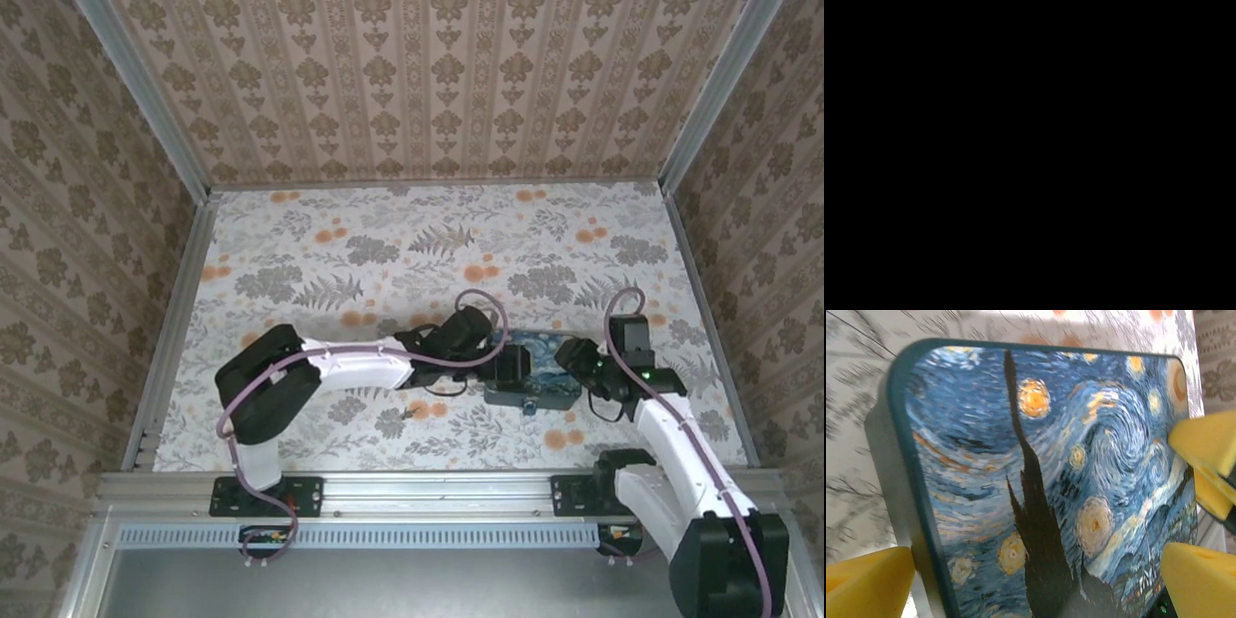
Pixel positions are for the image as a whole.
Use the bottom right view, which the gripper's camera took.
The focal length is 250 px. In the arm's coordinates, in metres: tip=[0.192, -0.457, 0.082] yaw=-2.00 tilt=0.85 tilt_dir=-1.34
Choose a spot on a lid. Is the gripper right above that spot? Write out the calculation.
Lid: at (1037, 471)
Going straight down, the gripper lands at: (1037, 555)
Error right in the picture ~ -0.007 m
Error up in the picture ~ 0.031 m
Picture right, in the arm's axes = (cos(yaw), sin(yaw)) = (cos(-2.00), sin(-2.00)) = (-0.416, -0.909)
Picture up, in the arm's axes = (-sin(yaw), cos(yaw)) = (0.909, -0.416)
Move = error right * picture right + error up * picture up = -0.007 * (-0.416, -0.909) + 0.031 * (0.909, -0.416) = (0.031, -0.007) m
Target = tip + move = (0.192, -0.457) + (0.031, -0.007) = (0.223, -0.464) m
Length of the move = sqrt(0.031**2 + (-0.007)**2) = 0.032 m
Lined up (within 0.02 m)? 0.032 >= 0.02, so no
